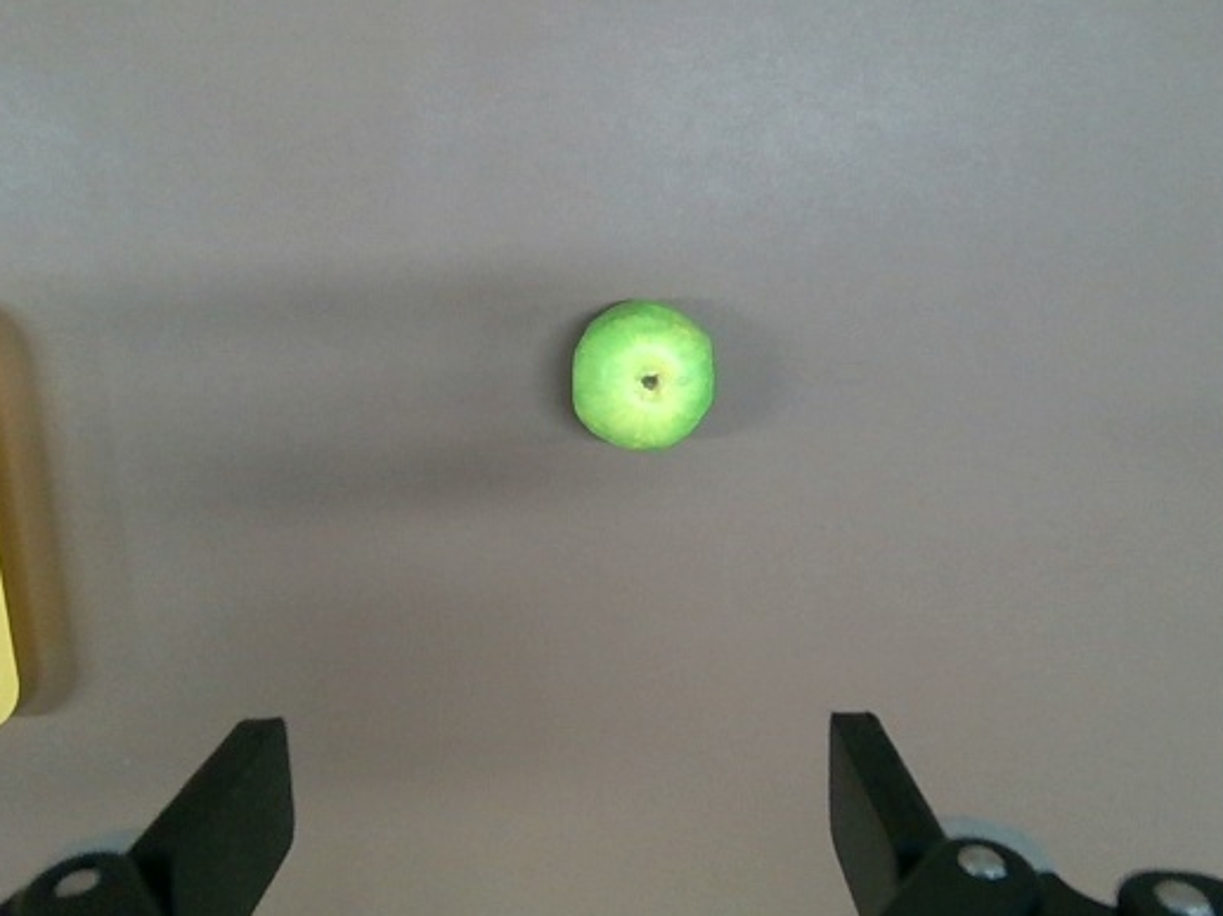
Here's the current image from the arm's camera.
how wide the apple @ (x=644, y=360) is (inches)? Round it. 3
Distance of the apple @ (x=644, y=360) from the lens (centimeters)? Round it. 46
